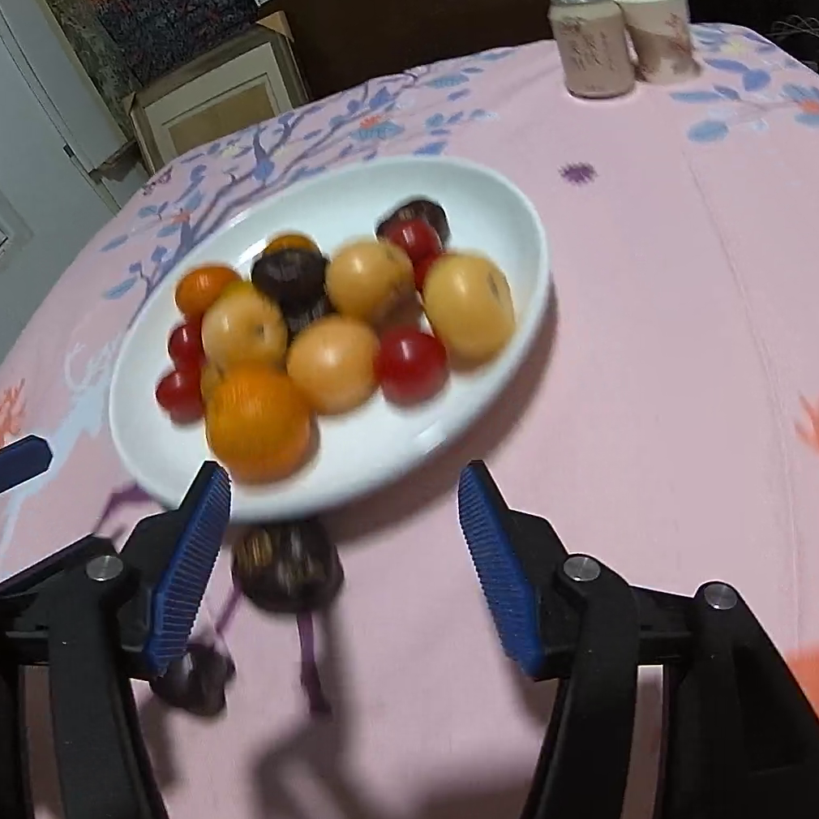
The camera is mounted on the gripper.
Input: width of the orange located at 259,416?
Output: ~4.5 centimetres
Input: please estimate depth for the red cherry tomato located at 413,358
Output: ~20.4 centimetres
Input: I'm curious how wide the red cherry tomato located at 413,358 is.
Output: ~3.0 centimetres
